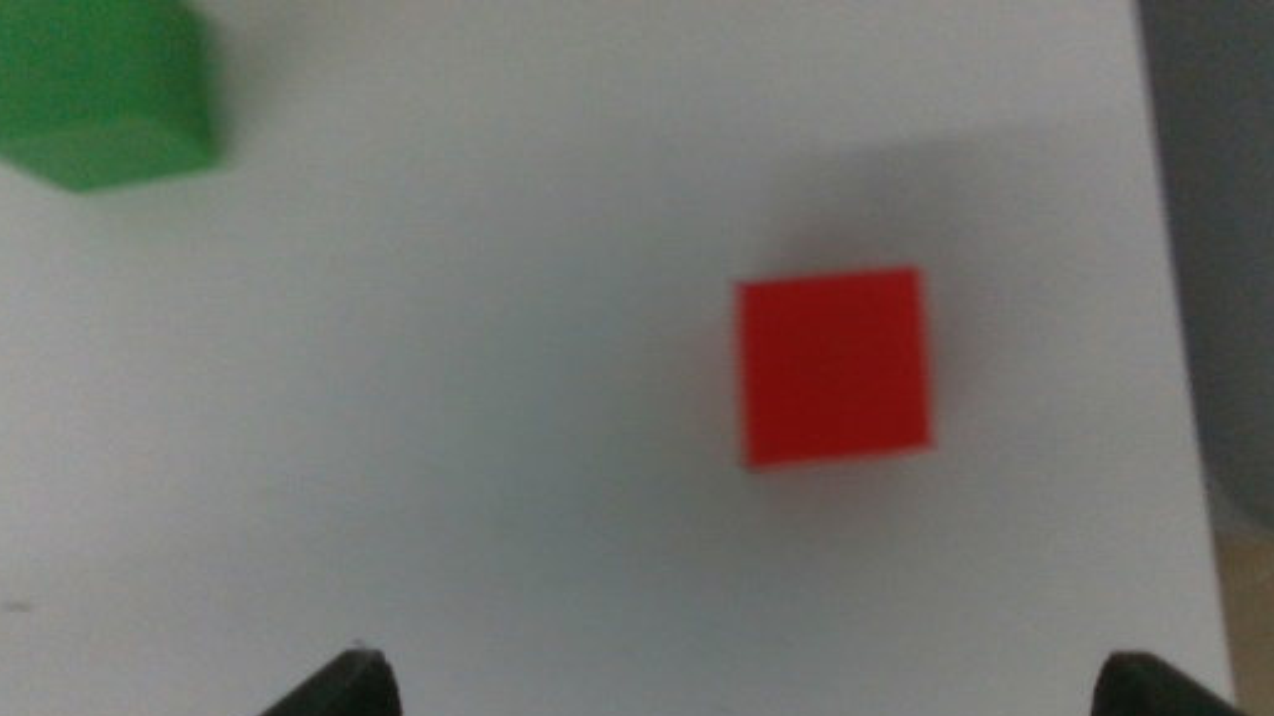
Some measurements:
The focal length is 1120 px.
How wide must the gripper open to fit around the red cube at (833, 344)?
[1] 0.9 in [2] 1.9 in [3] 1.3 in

2

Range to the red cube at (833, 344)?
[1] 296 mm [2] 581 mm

1

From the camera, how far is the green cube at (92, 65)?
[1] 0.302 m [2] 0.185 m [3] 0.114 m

1

